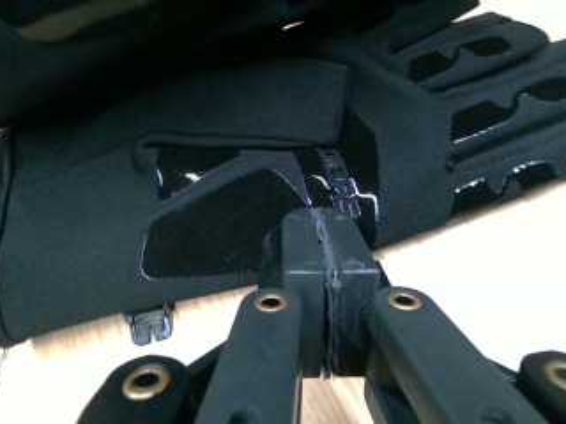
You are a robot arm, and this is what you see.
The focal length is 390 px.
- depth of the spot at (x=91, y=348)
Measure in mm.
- Looks like 105 millimetres.
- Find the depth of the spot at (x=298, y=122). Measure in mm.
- I'd say 133 millimetres.
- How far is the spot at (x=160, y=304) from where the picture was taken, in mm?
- The spot at (x=160, y=304) sits about 106 millimetres away.
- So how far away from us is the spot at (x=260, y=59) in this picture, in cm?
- Roughly 16.0 centimetres.
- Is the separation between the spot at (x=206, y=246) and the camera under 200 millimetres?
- Yes.
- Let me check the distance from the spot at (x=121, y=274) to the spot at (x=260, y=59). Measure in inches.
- They're about 4.1 inches apart.
